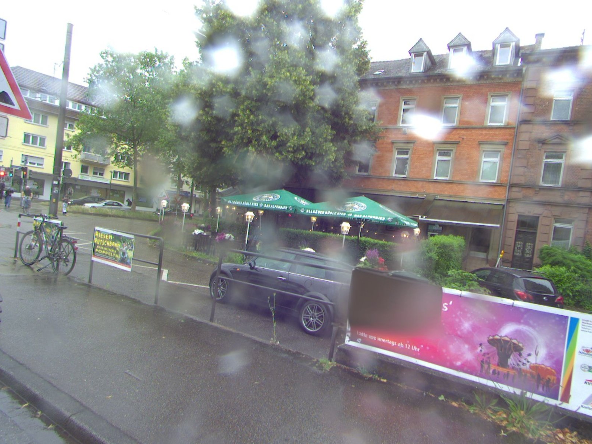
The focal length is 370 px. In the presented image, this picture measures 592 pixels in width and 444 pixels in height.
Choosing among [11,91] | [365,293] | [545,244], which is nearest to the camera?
[11,91]

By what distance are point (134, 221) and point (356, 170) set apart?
63.7 feet

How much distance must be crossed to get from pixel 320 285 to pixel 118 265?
356 cm

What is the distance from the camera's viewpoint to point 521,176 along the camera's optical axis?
21410 mm

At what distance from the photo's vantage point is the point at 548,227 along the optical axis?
20.6 m

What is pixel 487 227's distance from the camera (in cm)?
1947

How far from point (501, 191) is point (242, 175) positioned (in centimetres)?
1564

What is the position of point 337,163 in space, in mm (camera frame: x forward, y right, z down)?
(21162, 2448, -3251)

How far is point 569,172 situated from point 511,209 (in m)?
3.46

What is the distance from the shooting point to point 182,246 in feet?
55.1

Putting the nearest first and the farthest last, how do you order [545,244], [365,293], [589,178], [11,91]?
1. [11,91]
2. [365,293]
3. [545,244]
4. [589,178]

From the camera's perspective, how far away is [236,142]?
18.9 metres

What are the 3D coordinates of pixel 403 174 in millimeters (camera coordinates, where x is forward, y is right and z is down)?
(31030, 9244, -3916)

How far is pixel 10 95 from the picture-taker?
424 cm

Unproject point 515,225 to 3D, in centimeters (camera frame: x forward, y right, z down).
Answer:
(2146, 1313, 22)

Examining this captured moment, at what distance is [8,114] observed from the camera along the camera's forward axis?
13.9 feet

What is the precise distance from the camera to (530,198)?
833 inches

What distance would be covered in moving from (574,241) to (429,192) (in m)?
8.42

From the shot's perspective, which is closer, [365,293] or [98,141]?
[365,293]

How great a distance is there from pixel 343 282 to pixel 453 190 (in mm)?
19488

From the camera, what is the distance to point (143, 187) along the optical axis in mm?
59043

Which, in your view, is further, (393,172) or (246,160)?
(393,172)

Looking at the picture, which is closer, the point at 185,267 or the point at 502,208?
the point at 185,267
